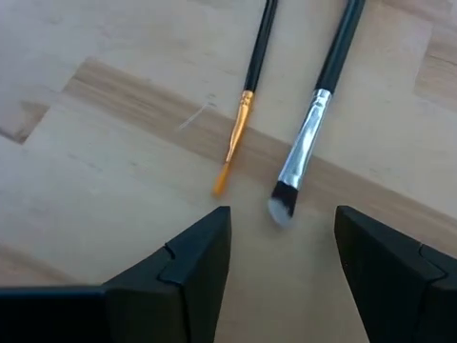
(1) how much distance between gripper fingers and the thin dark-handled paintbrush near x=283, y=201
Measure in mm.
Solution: 8 millimeters
